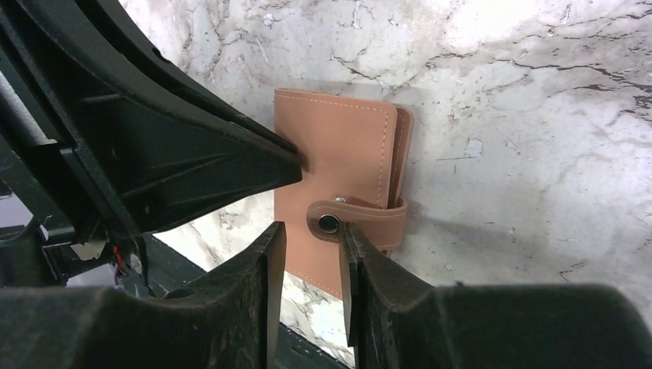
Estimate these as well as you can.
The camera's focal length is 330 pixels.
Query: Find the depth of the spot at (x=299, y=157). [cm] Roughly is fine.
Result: 18 centimetres.
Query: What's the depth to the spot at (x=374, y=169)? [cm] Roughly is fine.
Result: 15 centimetres.
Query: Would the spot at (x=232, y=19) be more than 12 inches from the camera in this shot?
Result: No.
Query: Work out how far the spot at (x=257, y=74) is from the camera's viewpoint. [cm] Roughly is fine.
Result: 20 centimetres.
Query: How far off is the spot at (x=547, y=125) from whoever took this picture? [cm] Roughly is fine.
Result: 12 centimetres.
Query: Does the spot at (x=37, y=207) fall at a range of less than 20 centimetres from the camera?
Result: Yes.
